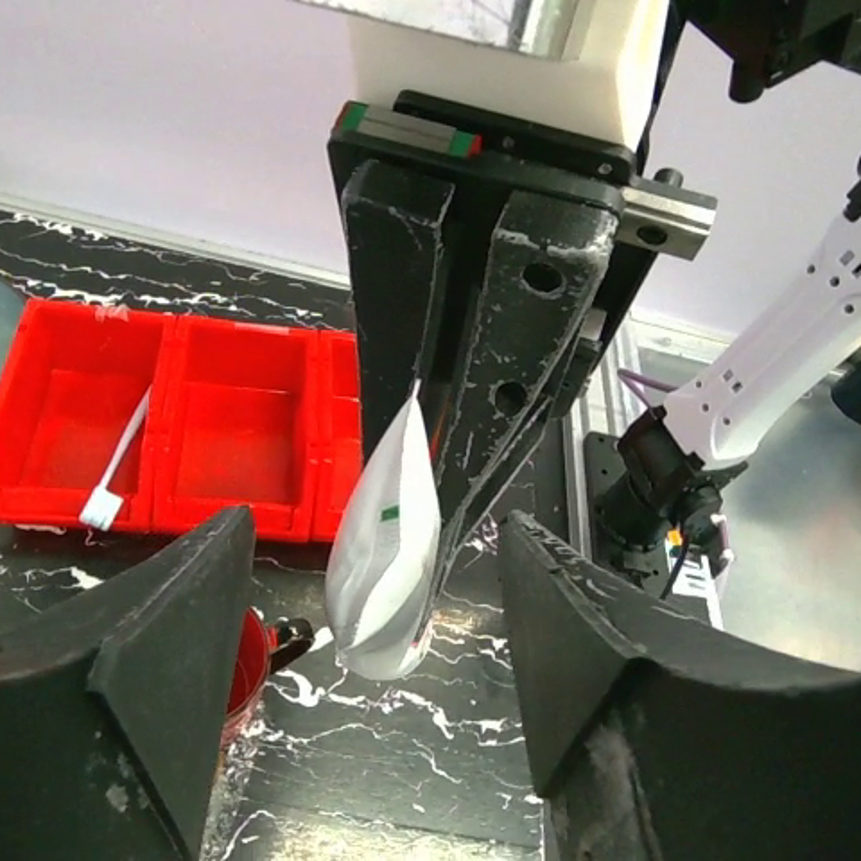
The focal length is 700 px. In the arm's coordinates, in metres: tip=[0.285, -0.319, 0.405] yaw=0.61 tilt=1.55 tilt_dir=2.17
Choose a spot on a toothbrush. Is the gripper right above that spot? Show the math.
Toothbrush: at (104, 503)
Going straight down, the gripper lands at: (372, 527)
Gap right in the picture ≈ -0.139 m
Gap up in the picture ≈ 0.202 m
Picture right, in the arm's axes = (cos(yaw), sin(yaw)) = (cos(0.61), sin(0.61)) = (0.820, 0.573)
Picture up, in the arm's axes = (-sin(yaw), cos(yaw)) = (-0.573, 0.820)
Move = gap right · picture right + gap up · picture up = -0.139 · (0.820, 0.573) + 0.202 · (-0.573, 0.820) = (-0.230, 0.086) m
New position = tip + move = (0.285, -0.319) + (-0.230, 0.086) = (0.055, -0.233) m
Distance to move = √((-0.230)² + 0.086²) = 0.246 m
Lined up (within 0.02 m)? 0.246 ≥ 0.02, so no
